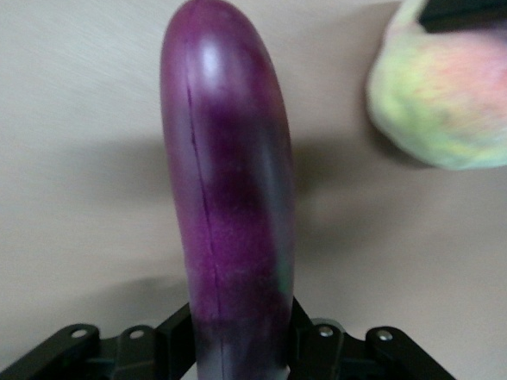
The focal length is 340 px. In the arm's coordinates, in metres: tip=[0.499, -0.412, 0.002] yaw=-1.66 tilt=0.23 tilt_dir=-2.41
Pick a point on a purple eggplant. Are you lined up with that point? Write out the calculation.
Purple eggplant: at (230, 183)
Where the gripper would land: (243, 289)
Offset right in the image: about -0.008 m
Offset up in the image: about 0.077 m
Image right, in the arm's axes = (cos(yaw), sin(yaw)) = (cos(-1.66), sin(-1.66)) = (-0.089, -0.996)
Image up, in the arm's axes = (-sin(yaw), cos(yaw)) = (0.996, -0.089)
Move = offset right * image right + offset up * image up = -0.008 * (-0.089, -0.996) + 0.077 * (0.996, -0.089) = (0.077, 0.001) m
Target = tip + move = (0.499, -0.412) + (0.077, 0.001) = (0.576, -0.411) m
Distance to move = sqrt(0.077^2 + 0.001^2) = 0.077 m
Lined up (within 0.02 m)? 0.077 >= 0.02, so no
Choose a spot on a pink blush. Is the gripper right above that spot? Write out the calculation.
Pink blush: at (458, 96)
Where the gripper would land: (243, 289)
Offset right in the image: about 0.076 m
Offset up in the image: about 0.098 m
Image right, in the arm's axes = (cos(yaw), sin(yaw)) = (cos(-1.66), sin(-1.66)) = (-0.089, -0.996)
Image up, in the arm's axes = (-sin(yaw), cos(yaw)) = (0.996, -0.089)
Move = offset right * image right + offset up * image up = 0.076 * (-0.089, -0.996) + 0.098 * (0.996, -0.089) = (0.091, -0.084) m
Target = tip + move = (0.499, -0.412) + (0.091, -0.084) = (0.590, -0.496) m
Distance to move = sqrt(0.091^2 + (-0.084)^2) = 0.124 m
Lined up (within 0.02 m)? 0.124 >= 0.02, so no
